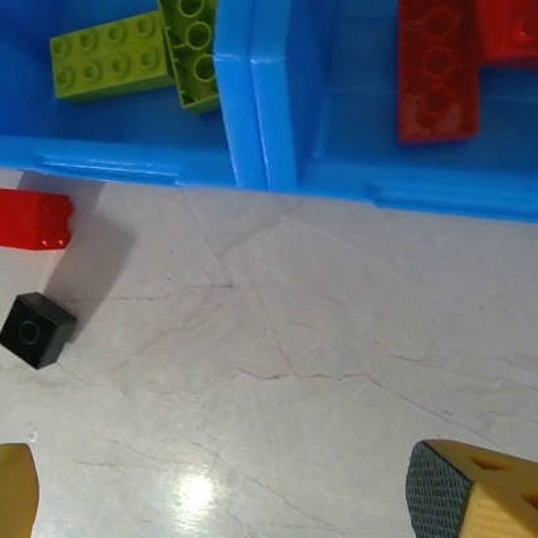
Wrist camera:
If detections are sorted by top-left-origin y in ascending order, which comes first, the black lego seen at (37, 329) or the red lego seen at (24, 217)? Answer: the red lego
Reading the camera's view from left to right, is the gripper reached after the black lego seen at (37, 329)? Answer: yes
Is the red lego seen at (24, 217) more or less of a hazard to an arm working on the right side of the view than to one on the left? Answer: less
